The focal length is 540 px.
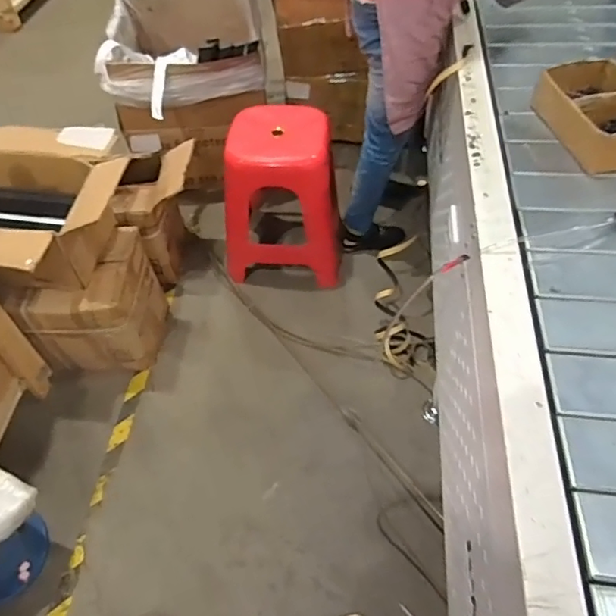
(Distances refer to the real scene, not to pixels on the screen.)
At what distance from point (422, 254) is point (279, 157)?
646 millimetres

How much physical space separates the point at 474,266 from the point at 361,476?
67.4 cm

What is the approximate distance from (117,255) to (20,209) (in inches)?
13.92

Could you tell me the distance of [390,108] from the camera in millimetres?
1464

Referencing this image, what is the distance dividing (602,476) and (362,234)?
4.494 feet

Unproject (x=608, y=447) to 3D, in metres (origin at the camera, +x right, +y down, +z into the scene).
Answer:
(0.373, 0.174, 0.705)

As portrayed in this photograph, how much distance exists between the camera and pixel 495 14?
1491 millimetres

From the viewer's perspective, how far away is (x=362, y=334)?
203.9 cm

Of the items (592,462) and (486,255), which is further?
(486,255)

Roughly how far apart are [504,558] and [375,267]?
4.620ft

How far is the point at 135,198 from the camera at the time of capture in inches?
65.31

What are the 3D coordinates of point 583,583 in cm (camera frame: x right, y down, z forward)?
(29.5, 29.7, 60.8)

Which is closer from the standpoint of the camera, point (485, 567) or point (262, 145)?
point (485, 567)

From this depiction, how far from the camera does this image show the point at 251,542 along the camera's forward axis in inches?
51.04

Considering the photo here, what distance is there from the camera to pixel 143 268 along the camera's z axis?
63.60 inches

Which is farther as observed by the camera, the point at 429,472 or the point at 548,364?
the point at 429,472

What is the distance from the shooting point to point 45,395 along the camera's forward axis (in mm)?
1582

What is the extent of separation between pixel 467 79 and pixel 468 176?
35.4cm

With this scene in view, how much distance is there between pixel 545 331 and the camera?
0.829m

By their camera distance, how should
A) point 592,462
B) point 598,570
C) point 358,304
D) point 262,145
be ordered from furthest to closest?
point 358,304 > point 262,145 > point 592,462 > point 598,570

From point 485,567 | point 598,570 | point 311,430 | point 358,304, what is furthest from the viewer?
point 358,304

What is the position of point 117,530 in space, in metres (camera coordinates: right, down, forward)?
(-0.481, 0.556, 1.334)

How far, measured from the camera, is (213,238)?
2.083 m
